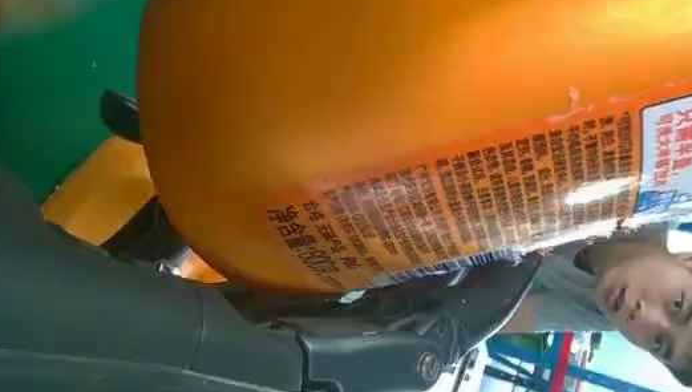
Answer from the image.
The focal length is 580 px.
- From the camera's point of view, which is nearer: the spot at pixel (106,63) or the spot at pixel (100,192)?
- the spot at pixel (100,192)
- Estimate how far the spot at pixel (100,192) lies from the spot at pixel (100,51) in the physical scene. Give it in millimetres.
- 81 millimeters
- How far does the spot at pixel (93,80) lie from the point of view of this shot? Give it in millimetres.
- 296 millimeters
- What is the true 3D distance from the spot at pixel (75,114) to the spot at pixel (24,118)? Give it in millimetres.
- 25 millimeters
